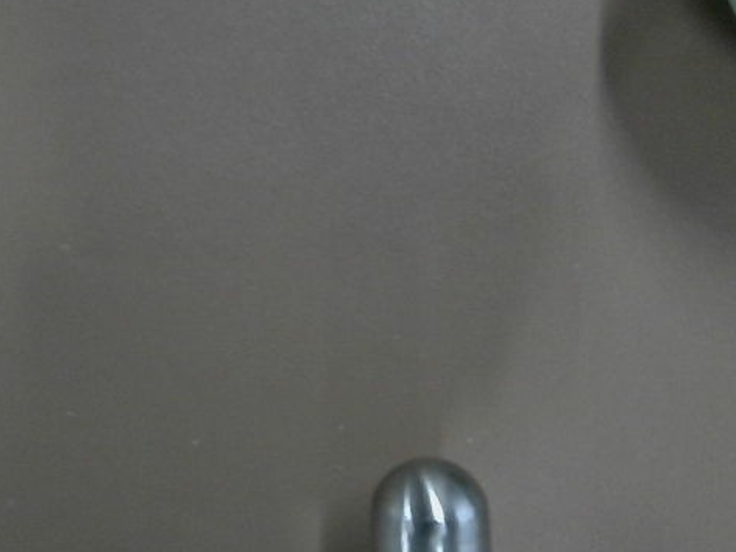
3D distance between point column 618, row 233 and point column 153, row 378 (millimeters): 136
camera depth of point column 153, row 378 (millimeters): 198
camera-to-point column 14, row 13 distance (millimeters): 192
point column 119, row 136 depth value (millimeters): 195
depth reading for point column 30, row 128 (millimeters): 193
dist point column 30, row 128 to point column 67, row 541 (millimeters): 113
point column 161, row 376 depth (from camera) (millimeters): 198
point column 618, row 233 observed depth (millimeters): 204
